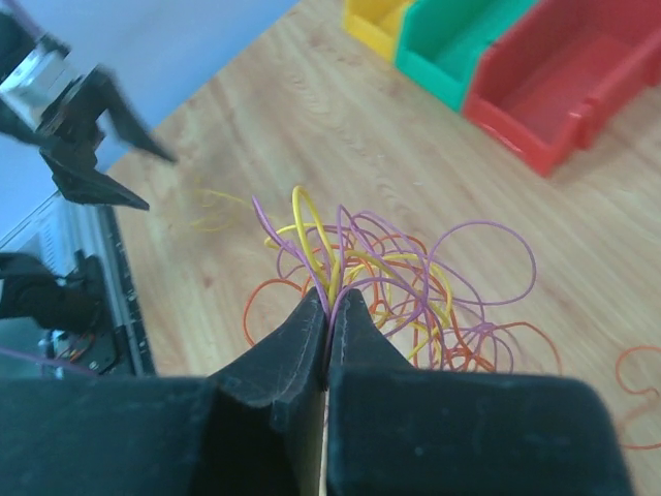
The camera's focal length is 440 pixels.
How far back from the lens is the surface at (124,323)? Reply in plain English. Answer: In this image, the depth of the surface at (124,323) is roughly 649 millimeters.
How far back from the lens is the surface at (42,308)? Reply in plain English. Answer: In this image, the depth of the surface at (42,308) is roughly 578 millimeters.
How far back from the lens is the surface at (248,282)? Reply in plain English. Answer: In this image, the depth of the surface at (248,282) is roughly 568 millimeters.
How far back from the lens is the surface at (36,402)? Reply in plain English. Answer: In this image, the depth of the surface at (36,402) is roughly 34 millimeters.
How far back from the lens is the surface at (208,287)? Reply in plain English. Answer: In this image, the depth of the surface at (208,287) is roughly 597 millimeters.
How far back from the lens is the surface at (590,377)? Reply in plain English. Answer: In this image, the depth of the surface at (590,377) is roughly 363 millimeters.
